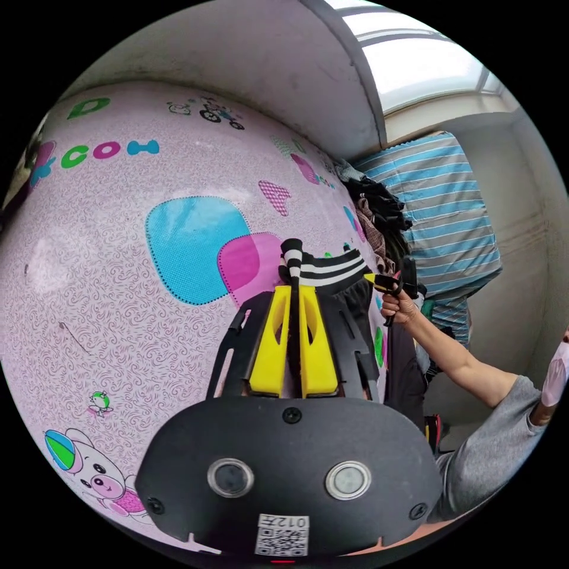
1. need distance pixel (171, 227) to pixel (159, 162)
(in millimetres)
approximately 117 mm
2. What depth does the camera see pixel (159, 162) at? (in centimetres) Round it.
approximately 15 cm
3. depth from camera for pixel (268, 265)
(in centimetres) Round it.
approximately 26 cm
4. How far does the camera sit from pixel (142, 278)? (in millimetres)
approximately 129 mm
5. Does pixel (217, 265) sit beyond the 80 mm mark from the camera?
yep
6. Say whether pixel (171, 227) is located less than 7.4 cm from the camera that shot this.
nope
